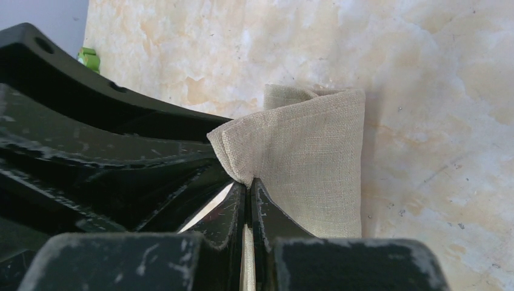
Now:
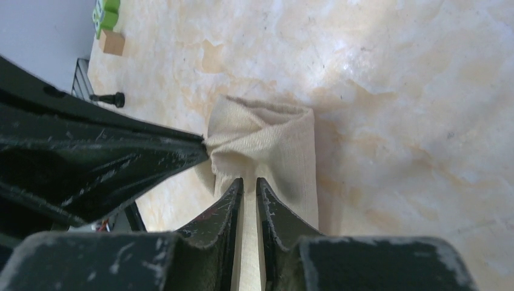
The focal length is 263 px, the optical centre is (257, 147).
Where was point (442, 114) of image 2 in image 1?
[389, 94]
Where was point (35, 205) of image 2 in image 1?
moved
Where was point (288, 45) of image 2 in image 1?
[261, 68]
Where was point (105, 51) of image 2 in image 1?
hidden
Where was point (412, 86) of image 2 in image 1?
[363, 79]
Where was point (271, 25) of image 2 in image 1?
[244, 54]
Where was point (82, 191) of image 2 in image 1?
moved
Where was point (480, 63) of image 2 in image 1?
[406, 53]
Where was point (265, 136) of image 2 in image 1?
moved
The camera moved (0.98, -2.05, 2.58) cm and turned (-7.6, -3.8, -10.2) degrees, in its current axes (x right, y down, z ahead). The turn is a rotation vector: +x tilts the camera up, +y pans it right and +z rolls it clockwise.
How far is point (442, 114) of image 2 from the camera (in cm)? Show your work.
Same point in image 1: (389, 94)
Lens distortion: small
Without the rotation = (389, 94) rotated by (7.6, 3.8, 10.2) degrees = (427, 82)
Disparity in y = 82 - 114 = -32 px
Pixels from centre = 82 - 147 = -65 px
Depth = (focal length · move down - pixels from centre · move ahead) / disparity = (263 · (-2.05) - (-65) · 2.58) / (-32) = (-539.15 - (-167.7)) / (-32) = -371.45 / (-32) = 11.6 cm
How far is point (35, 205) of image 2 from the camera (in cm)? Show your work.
Same point in image 1: it moved, so can't triangulate
Depth ≈ 12.7 cm
